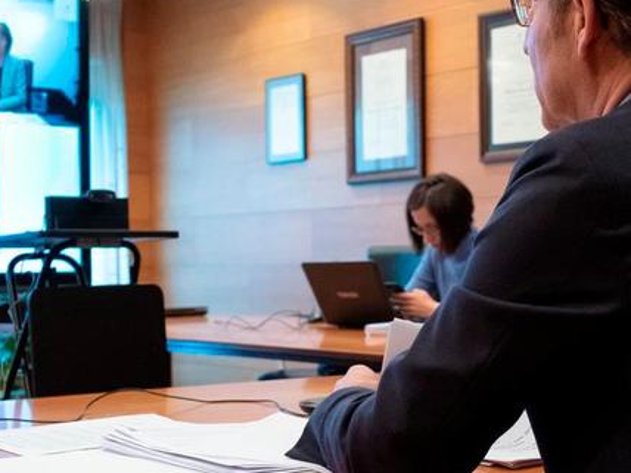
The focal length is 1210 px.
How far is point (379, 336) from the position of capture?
3482 millimetres

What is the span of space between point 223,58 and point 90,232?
14.6 feet

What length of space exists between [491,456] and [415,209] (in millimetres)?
2887

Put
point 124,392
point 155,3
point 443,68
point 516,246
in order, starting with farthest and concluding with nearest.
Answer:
point 155,3 → point 443,68 → point 124,392 → point 516,246

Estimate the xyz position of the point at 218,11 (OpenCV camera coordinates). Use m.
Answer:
(-0.63, -1.45, 7.93)

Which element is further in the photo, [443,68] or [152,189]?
[152,189]

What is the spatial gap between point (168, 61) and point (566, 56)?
289 inches

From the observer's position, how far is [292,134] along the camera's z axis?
7274 mm

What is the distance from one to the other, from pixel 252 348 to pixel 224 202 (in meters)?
4.43

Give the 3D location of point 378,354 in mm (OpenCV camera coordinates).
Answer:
(162, 309, 3150)

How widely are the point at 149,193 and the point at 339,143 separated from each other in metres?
2.11

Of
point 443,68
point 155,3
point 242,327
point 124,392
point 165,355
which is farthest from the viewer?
point 155,3

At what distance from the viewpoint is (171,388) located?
2.35 m

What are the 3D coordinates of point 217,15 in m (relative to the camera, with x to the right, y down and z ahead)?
(-0.64, -1.43, 7.94)

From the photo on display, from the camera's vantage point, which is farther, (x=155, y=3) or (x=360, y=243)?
(x=155, y=3)

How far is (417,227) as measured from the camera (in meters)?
4.43

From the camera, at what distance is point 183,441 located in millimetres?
1546

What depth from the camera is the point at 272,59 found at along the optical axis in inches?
294

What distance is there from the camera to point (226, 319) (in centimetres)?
483

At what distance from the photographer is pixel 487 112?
237 inches

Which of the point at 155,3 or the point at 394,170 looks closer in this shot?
the point at 394,170

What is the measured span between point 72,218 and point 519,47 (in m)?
2.70

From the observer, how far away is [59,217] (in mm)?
3948
